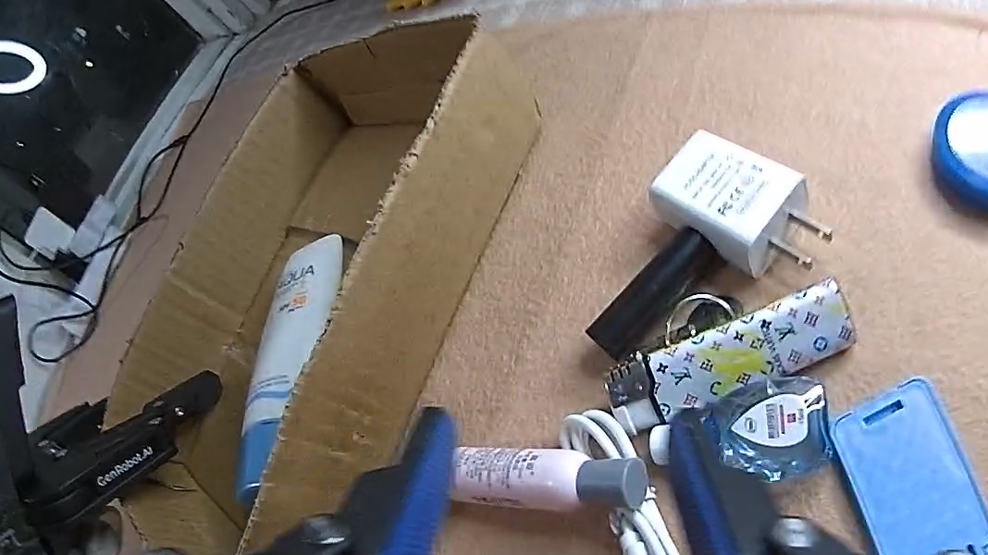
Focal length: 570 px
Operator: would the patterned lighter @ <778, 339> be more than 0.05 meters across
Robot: No.
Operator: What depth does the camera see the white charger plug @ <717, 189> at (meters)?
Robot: 0.186 meters.
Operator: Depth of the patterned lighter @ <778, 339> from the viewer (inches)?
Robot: 6.4 inches.
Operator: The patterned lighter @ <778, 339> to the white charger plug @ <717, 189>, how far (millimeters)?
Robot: 55 millimeters.
